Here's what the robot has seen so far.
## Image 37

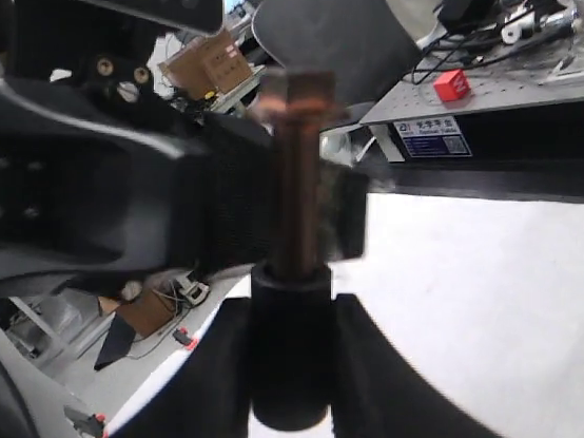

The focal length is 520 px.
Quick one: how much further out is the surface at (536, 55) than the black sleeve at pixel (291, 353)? approx. 55.0 cm
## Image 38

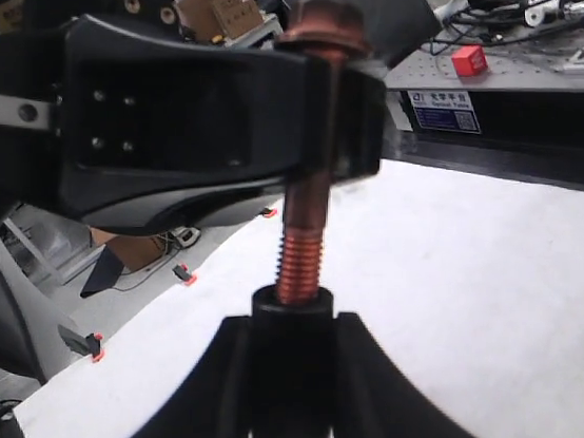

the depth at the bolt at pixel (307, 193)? approx. 10.7 cm
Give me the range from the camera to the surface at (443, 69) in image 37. approx. 78.9 cm
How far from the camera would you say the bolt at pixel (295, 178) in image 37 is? approx. 10.0 cm
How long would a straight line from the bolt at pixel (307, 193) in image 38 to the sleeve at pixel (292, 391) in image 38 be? approx. 4.0 cm
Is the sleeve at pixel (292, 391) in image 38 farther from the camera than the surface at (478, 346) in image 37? no
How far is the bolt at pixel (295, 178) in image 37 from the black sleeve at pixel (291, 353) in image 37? approx. 3.6 cm
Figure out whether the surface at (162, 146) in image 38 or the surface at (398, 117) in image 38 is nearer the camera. the surface at (162, 146) in image 38
